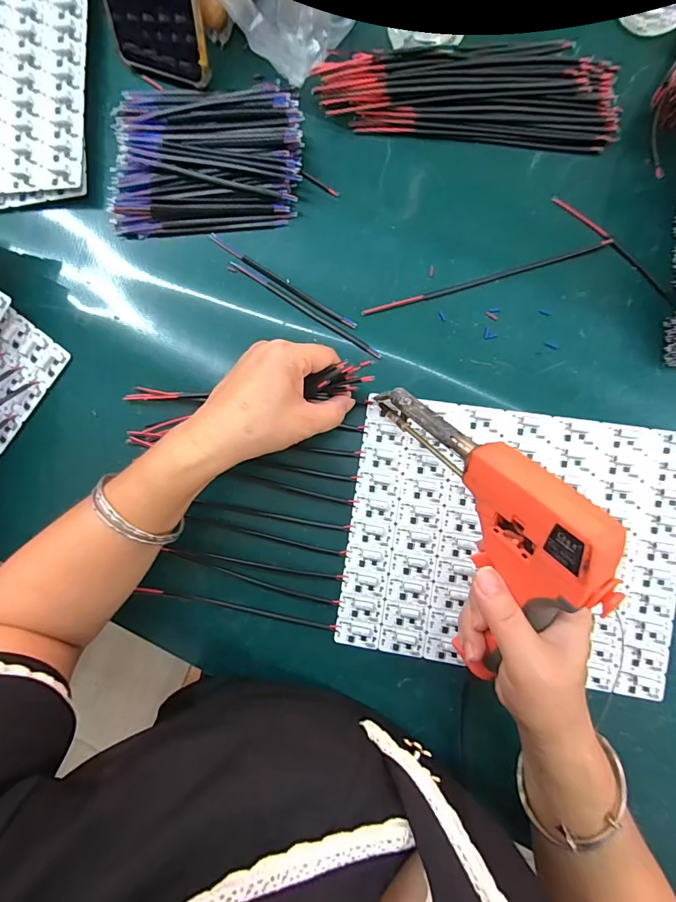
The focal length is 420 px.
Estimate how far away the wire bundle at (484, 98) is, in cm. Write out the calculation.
Opposite edges: (313, 88), (620, 109)
Physical size ≈ 23.5 cm
Size in pixels = √((620 - 313)² + (109 - 88)²) = 308 px
Distance from the camera = focal length × physical size / size in pixels = 420 × 23.5 / 308 = 32.0 cm
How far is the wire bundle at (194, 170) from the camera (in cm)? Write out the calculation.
Opposite edges: (114, 163), (303, 163)
Physical size ≈ 15.1 cm
Size in pixels = 303 - 114 = 189 px
Distance from the camera = focal length × physical size / size in pixels = 420 × 15.1 / 189 = 33.6 cm
